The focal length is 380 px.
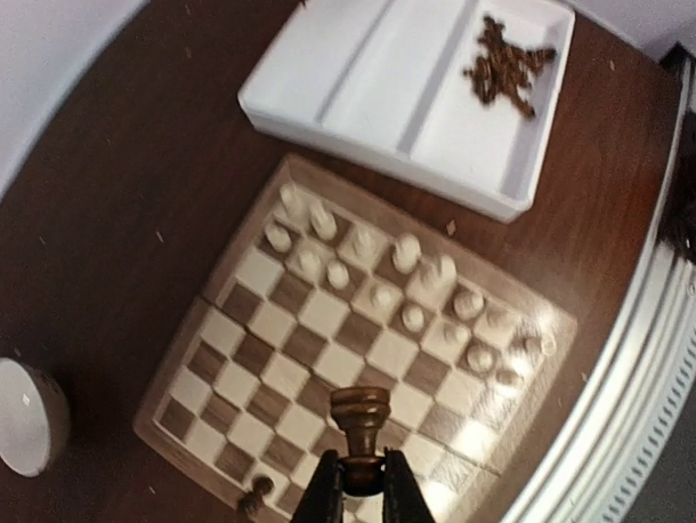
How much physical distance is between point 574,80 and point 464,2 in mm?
156

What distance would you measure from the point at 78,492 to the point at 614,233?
2.069 ft

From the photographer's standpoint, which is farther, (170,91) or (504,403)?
(170,91)

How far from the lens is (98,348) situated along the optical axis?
330mm

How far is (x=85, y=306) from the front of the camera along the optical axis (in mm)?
339

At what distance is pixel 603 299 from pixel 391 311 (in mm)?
203

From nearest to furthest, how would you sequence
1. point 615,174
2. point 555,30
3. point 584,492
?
point 584,492 < point 615,174 < point 555,30

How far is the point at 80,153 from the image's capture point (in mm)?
375

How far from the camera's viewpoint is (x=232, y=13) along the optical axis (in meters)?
0.394

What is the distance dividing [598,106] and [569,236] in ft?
0.541

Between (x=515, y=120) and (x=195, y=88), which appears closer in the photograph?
(x=515, y=120)

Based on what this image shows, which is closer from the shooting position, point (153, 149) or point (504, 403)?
point (504, 403)

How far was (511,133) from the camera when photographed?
1.095ft

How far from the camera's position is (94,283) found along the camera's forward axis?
34.3cm

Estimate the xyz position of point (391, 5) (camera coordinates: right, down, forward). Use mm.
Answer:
(48, -293, 371)

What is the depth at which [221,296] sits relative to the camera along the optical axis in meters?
0.303

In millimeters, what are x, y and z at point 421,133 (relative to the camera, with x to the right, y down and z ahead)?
(66, -116, 330)

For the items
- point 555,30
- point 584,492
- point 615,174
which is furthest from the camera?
point 555,30

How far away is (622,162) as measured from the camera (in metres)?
0.324

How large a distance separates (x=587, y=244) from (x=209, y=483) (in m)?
0.401

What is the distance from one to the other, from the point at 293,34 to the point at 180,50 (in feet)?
0.515

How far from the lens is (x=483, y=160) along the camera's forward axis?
33.1 centimetres

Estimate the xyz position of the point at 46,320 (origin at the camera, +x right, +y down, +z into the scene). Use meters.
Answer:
(-0.343, 0.064, 0.341)
